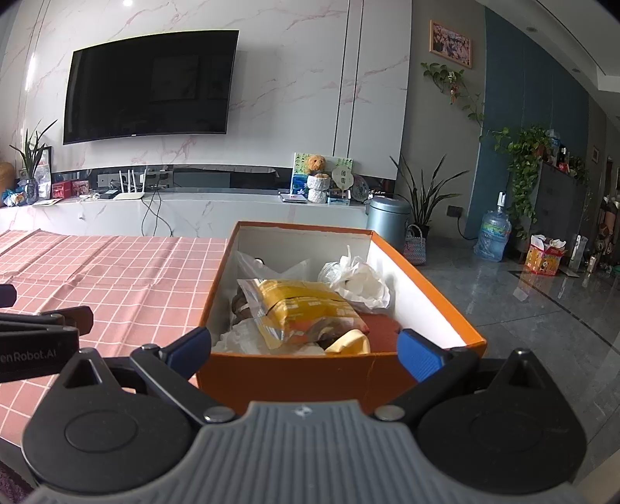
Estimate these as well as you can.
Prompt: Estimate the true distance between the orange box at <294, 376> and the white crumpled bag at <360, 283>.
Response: 21 centimeters.

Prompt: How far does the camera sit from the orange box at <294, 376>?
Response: 17 centimeters.

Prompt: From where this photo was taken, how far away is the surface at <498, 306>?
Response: 137 centimeters.

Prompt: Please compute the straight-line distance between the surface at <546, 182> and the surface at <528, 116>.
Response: 67 centimeters.

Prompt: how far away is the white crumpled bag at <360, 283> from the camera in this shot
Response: 36 centimeters.

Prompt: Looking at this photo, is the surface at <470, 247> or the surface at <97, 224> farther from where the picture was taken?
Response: The surface at <470, 247>.

